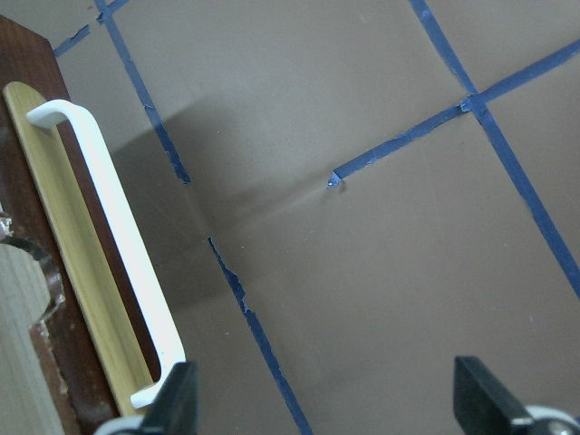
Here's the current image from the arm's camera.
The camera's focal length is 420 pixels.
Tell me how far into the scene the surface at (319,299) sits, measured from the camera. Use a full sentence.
The depth of the surface at (319,299) is 347 mm.

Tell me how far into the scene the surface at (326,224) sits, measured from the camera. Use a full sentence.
The depth of the surface at (326,224) is 345 mm.

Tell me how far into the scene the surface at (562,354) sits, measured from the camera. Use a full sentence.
The depth of the surface at (562,354) is 300 mm.

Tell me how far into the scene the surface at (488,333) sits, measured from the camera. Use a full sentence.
The depth of the surface at (488,333) is 313 mm.

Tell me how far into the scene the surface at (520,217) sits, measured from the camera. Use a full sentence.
The depth of the surface at (520,217) is 307 mm.

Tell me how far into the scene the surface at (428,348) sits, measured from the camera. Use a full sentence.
The depth of the surface at (428,348) is 324 mm.

